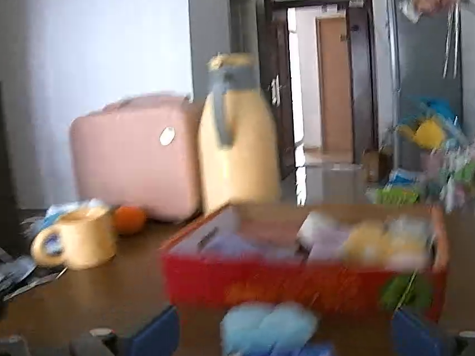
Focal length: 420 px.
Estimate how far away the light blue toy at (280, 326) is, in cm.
40.7
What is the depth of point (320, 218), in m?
0.634
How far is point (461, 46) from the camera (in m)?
2.851
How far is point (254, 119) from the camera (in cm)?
69.9
